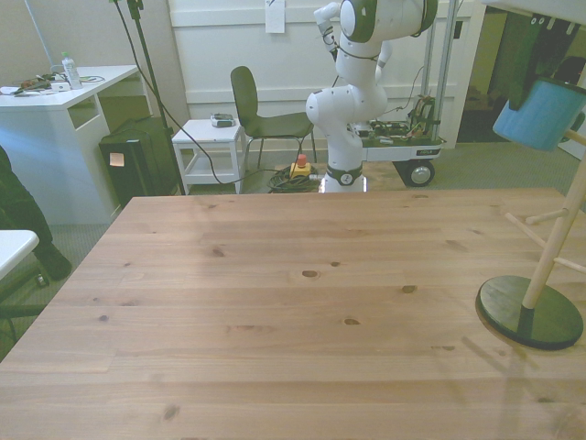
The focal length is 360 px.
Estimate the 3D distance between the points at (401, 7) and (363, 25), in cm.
8.5
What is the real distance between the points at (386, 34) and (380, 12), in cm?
5.4
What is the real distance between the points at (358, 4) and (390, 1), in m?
0.066
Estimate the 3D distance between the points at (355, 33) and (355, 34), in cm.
0.2
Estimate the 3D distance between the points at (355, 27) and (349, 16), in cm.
2.5
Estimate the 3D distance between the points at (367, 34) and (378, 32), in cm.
2.5
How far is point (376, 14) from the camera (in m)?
0.732
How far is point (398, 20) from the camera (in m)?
0.752
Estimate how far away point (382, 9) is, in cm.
73.2
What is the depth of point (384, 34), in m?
0.773
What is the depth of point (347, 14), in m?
0.749
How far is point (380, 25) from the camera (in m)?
0.750
